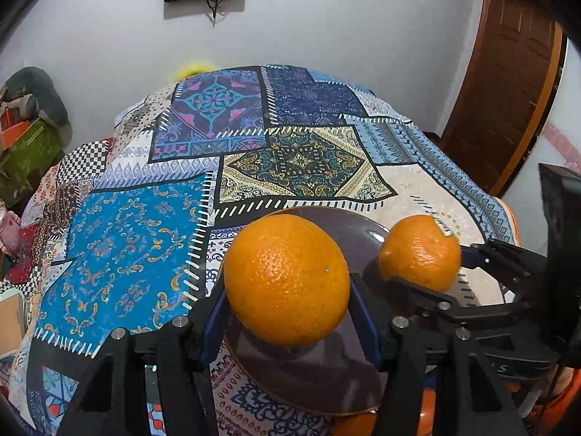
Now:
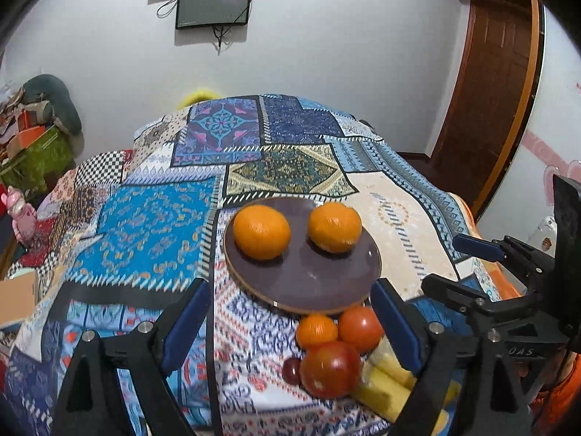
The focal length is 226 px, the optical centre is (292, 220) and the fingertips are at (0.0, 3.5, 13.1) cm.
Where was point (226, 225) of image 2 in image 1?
[220, 262]
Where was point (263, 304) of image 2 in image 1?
[282, 402]
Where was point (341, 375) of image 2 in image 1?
out of view
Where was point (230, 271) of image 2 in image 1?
[229, 350]
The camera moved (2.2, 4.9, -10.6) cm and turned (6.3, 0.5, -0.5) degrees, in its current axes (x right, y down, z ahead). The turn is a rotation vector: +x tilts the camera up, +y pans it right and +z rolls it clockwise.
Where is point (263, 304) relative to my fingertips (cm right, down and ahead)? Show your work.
In image 1: (282, 402)
Lens distortion: too large to triangulate
Depth ≈ 21.2 cm
Right of the camera ≈ -2.9 cm
Down from the camera ≈ 8.4 cm
From the fingertips = (right, down, depth) − fingertips = (-2.9, 8.4, 21.2) − (0.0, 3.5, 13.1) = (-2.9, 4.9, 8.1) cm
Would the fingertips close on that exact spot? no
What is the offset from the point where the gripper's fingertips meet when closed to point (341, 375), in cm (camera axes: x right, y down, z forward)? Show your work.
In image 1: out of view, so can't triangulate
Depth ≈ 12.9 cm
Right of the camera ≈ 3.5 cm
Down from the camera ≈ 11.0 cm
From the fingertips = (right, down, depth) − fingertips = (3.5, 11.0, 12.9) − (0.0, 3.5, 13.1) = (3.5, 7.5, -0.2) cm
Would the fingertips close on that exact spot? no
